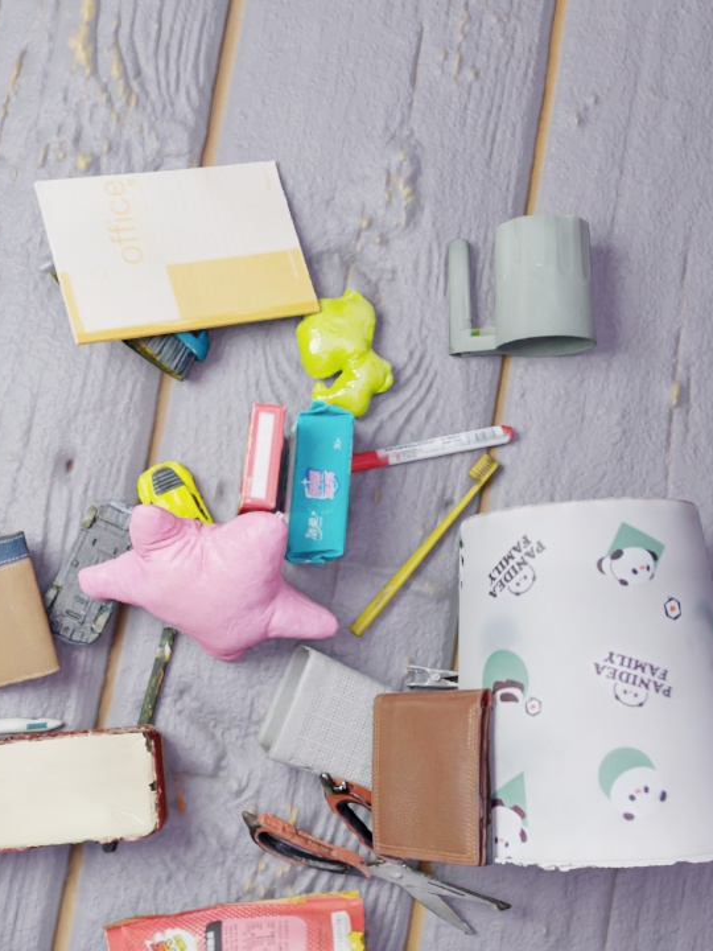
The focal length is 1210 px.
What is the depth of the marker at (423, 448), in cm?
102.4
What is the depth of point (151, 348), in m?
0.963
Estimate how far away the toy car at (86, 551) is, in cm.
97.8
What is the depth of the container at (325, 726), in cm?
96.4
